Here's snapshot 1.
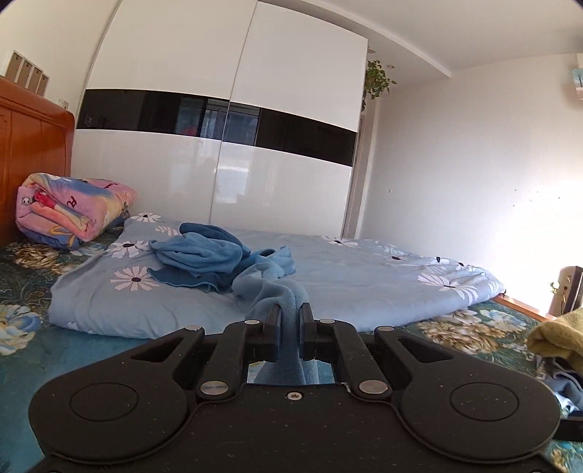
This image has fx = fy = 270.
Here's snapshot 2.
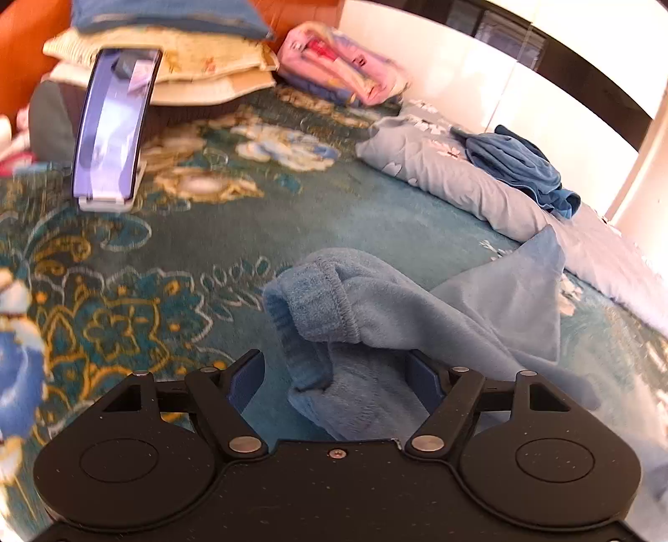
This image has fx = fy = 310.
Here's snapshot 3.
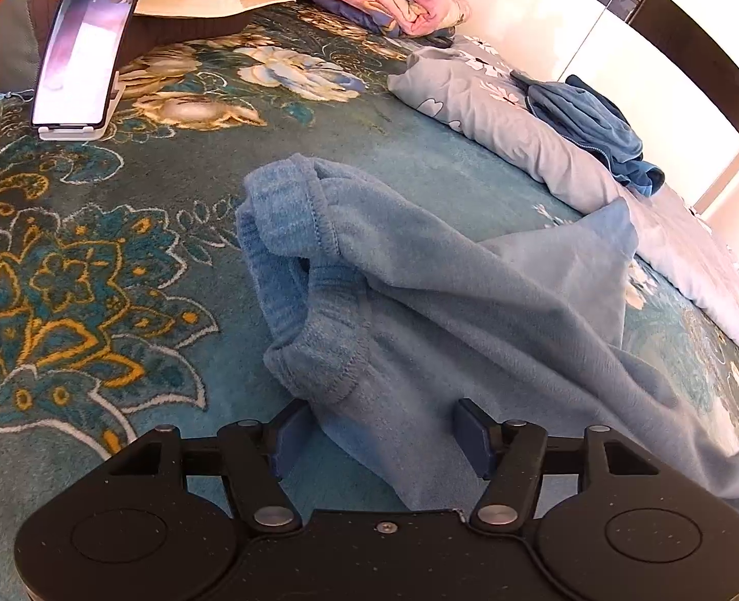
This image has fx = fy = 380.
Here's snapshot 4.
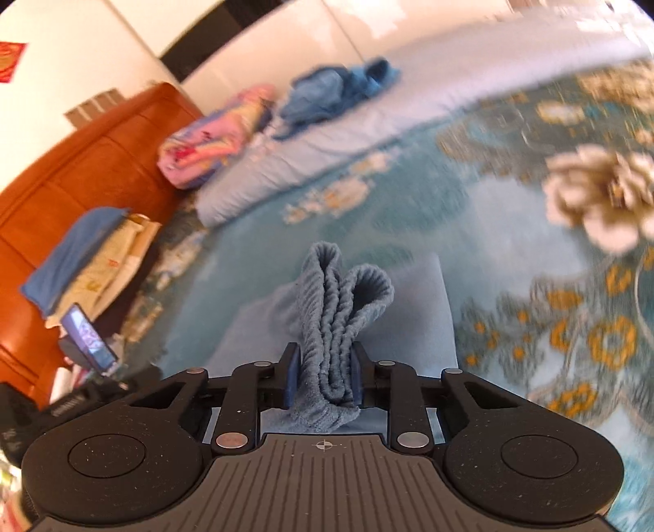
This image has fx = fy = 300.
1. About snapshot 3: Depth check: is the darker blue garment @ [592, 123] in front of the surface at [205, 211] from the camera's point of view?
no
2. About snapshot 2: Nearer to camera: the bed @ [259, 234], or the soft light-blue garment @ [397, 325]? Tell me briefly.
Closer: the soft light-blue garment
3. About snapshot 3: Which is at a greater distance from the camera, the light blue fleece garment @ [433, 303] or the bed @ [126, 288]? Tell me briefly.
The farther one is the bed.
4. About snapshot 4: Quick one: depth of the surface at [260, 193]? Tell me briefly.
About 0.61 meters from the camera.
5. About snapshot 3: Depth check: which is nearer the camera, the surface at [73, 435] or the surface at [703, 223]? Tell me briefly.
Going with the surface at [73, 435].
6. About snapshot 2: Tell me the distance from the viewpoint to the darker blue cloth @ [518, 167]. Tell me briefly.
0.58 meters, roughly.
